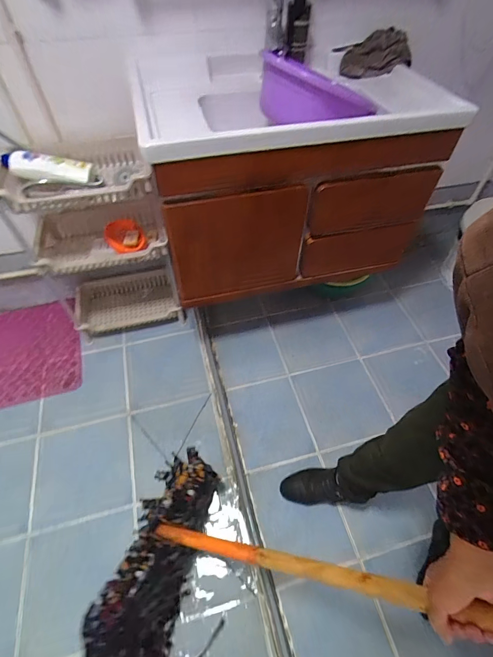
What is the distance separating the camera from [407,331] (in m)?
1.446

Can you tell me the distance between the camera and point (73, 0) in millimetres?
758

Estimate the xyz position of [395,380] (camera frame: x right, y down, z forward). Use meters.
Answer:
(0.568, 0.198, 1.267)

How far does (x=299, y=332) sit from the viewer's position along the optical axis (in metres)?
1.396

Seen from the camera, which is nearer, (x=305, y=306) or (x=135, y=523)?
(x=135, y=523)

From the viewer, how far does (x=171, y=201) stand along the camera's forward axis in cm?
78.2

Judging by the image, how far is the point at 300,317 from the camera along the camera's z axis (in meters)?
1.439

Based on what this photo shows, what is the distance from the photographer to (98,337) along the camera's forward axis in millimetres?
1332

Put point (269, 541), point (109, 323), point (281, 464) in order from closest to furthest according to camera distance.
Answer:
point (269, 541), point (281, 464), point (109, 323)

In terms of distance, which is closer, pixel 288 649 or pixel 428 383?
pixel 288 649

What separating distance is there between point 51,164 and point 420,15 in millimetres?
1166

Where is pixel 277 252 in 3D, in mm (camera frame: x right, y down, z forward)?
(92, -228, 1002)

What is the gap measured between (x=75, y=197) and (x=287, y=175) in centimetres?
56.2

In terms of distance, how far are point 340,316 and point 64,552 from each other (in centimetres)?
126.3

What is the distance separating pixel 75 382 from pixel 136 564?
738 millimetres

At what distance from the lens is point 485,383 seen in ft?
0.830

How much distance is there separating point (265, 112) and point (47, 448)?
4.069ft

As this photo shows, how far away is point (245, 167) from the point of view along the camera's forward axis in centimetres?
75.9

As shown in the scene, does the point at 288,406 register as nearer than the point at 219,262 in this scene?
No

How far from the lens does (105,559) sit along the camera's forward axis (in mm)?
939

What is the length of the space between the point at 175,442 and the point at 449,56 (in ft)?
5.070

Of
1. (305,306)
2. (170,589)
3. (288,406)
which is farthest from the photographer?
(305,306)

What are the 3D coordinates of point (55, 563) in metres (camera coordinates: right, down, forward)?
(-0.518, 0.638, 0.905)
